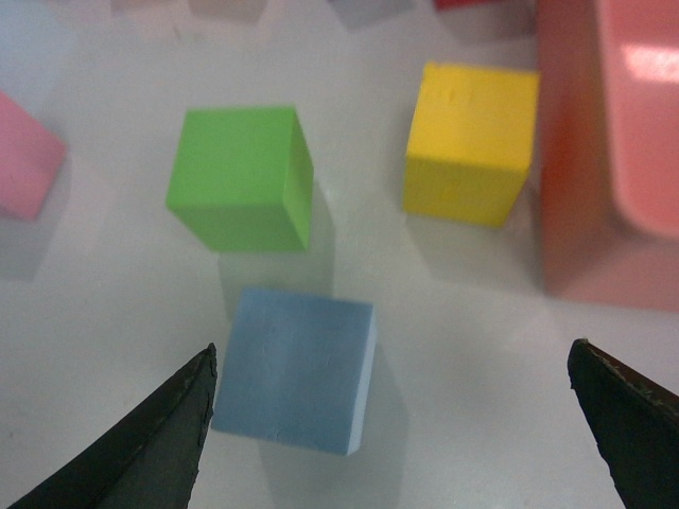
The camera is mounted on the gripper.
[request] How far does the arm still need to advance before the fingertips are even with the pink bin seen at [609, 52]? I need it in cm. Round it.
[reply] 11
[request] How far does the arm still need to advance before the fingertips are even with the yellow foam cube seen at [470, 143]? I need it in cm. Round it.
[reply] 13
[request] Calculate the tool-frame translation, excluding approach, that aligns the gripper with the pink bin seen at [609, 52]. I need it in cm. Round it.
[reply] right by 10 / up by 6
